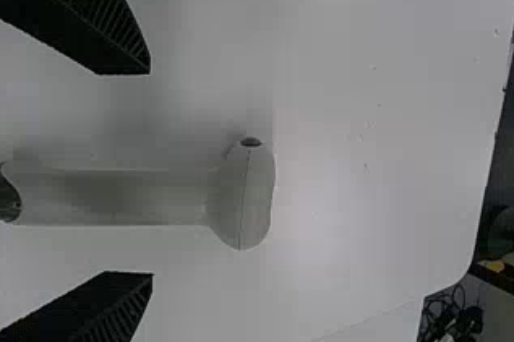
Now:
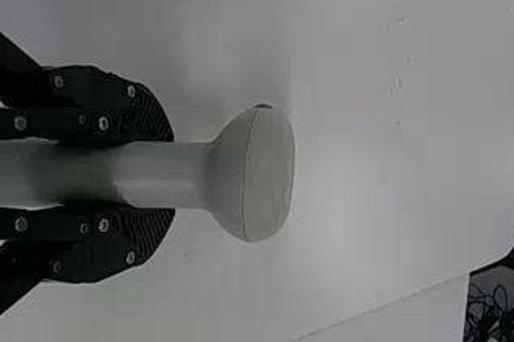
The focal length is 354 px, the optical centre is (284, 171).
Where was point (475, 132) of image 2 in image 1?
[438, 172]
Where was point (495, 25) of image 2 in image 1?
[464, 73]
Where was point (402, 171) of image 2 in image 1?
[366, 210]
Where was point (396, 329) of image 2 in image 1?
out of view
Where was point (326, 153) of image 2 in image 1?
[294, 196]
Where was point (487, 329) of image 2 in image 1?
[444, 326]
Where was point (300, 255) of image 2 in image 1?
[263, 290]
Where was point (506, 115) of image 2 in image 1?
[468, 157]
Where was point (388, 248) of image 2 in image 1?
[347, 281]
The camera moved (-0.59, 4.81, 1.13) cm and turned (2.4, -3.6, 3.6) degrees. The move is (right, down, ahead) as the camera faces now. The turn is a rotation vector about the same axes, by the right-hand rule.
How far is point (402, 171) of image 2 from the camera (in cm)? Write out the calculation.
Same point in image 1: (366, 210)
Lens distortion: small
With the camera's turn undone = (366, 210) rotated by (-2.4, 3.6, -3.6) degrees = (393, 220)
Parallax in y = 220 − 171 = 49 px
Pixels from centre = 220 − 171 = 49 px
Depth = (focal length × move down − pixels from centre × move ahead) / parallax = (354 × 4.81 − 49 × 1.13) / 49 = (1702.74 − 55.37) / 49 = 1647.37 / 49 = 33.6 cm
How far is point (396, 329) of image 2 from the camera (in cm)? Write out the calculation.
Same point in image 1: out of view, so can't triangulate
Depth by eye ≈ 40.1 cm
